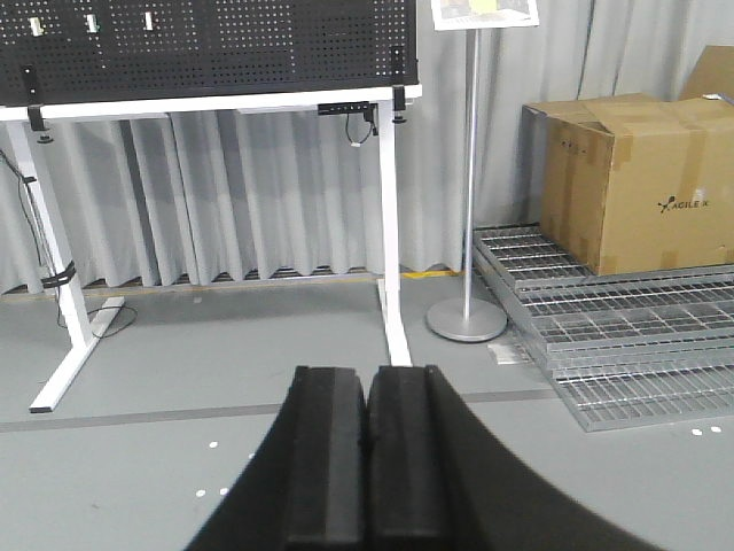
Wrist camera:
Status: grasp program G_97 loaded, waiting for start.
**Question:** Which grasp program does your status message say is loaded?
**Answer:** The loaded grasp program is G_97.

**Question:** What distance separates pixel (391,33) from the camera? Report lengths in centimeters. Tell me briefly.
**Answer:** Looks like 137 centimetres.

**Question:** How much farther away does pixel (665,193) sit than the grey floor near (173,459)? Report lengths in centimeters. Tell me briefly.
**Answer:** 27 centimetres more distance.

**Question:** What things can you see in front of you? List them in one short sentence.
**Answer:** I can see a white-framed table with a black perforated panel, a stand with a round base, a cardboard box, a metal wire rack, grey curtains and a grey floor.

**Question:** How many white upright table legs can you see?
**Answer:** Two legs

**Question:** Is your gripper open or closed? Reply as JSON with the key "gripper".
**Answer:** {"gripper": "closed"}

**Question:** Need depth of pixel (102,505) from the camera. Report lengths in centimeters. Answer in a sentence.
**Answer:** It's roughly 133 centimetres from the lens.

